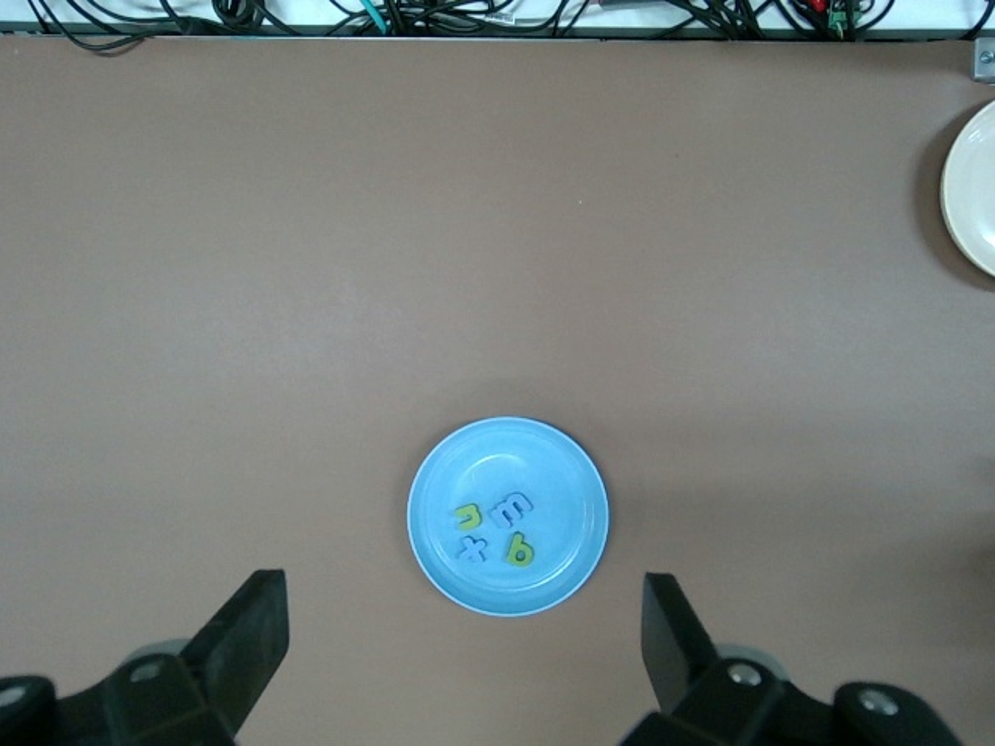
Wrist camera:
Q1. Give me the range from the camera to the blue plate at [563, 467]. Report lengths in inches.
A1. about 24.2 inches

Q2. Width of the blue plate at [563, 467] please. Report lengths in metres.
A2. about 0.201 metres

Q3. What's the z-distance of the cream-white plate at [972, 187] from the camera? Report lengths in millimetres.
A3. about 609 millimetres

